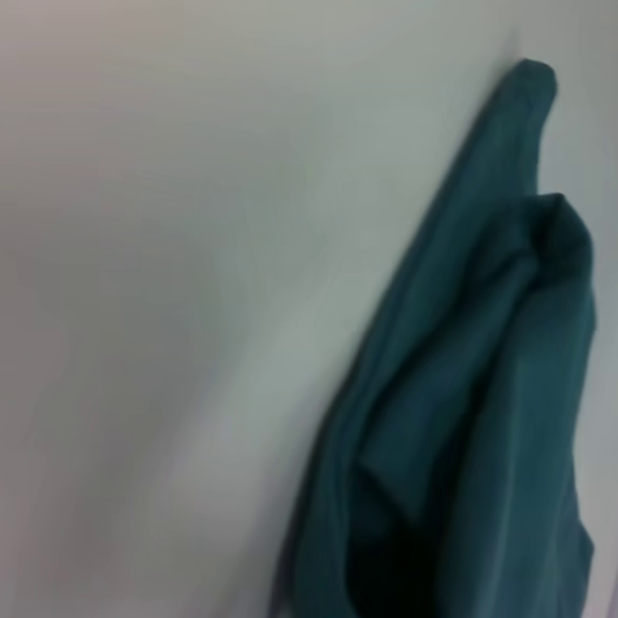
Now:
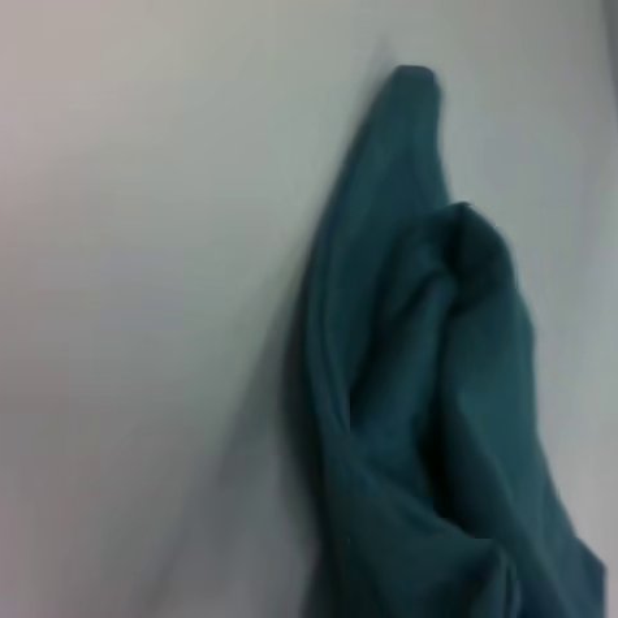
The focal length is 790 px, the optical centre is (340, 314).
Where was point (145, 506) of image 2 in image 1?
[294, 382]
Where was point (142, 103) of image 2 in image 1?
[352, 54]
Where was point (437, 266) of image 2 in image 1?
[526, 245]
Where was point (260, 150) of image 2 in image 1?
[416, 112]
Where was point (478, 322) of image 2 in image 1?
[554, 300]
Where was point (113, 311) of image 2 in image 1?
[305, 220]
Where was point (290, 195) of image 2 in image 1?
[427, 156]
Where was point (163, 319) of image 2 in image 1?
[331, 236]
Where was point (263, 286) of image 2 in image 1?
[395, 229]
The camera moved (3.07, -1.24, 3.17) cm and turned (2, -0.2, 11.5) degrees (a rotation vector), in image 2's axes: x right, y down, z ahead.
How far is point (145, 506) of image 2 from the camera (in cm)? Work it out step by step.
In image 1: (294, 382)
Lens distortion: small
With the camera's turn undone = (294, 382) rotated by (-2, 0.2, -11.5) degrees = (314, 417)
Parallax in x = 314 - 145 = 169 px
Pixels from centre = 314 - 340 = -26 px
Depth = (focal length · move right - pixels from centre · move ahead) / parallax = (790 · 3.07 - (-26) · 3.17) / 169 = (2425.3 - (-82.42)) / 169 = 2507.72 / 169 = 14.8 cm
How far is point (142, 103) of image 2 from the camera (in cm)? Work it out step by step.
In image 1: (352, 54)
Lens distortion: small
With the camera's turn undone = (352, 54) rotated by (-2, 0.2, -11.5) degrees = (306, 87)
Parallax in x = 306 - 142 = 164 px
Pixels from centre = 306 - 340 = -34 px
Depth = (focal length · move right - pixels from centre · move ahead) / parallax = (790 · 3.07 - (-34) · 3.17) / 164 = (2425.3 - (-107.78)) / 164 = 2533.08 / 164 = 15.4 cm
